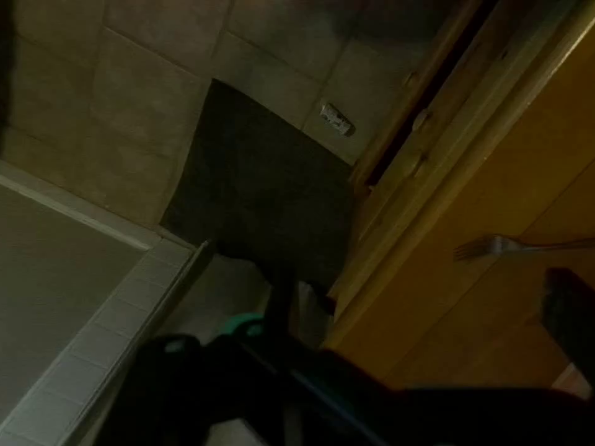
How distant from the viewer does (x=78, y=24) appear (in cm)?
138.2

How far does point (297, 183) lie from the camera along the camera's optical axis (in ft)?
4.678

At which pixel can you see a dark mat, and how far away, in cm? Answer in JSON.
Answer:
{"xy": [266, 179], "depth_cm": 144.9}

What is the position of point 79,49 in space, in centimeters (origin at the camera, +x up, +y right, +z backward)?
(51.7, -64.7, -142.2)

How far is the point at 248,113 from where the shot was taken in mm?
1364

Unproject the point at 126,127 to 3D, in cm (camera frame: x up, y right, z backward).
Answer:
(30.7, -54.3, -151.3)

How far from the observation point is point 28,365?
113.2 cm

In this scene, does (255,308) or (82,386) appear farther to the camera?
(255,308)

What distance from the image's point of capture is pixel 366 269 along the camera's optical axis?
644 millimetres

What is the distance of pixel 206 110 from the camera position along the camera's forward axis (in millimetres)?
1390

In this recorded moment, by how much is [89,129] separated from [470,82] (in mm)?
1303

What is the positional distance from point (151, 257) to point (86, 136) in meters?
0.460

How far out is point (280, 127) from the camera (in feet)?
4.457

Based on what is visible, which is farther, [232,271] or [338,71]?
[232,271]

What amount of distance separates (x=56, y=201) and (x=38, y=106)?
31.7 centimetres

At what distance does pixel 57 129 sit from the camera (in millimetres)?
1584

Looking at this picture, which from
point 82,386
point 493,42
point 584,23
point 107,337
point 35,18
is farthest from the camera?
point 35,18

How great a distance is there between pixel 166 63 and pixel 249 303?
0.754m

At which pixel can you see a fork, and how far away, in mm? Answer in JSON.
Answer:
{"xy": [557, 244], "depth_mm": 435}
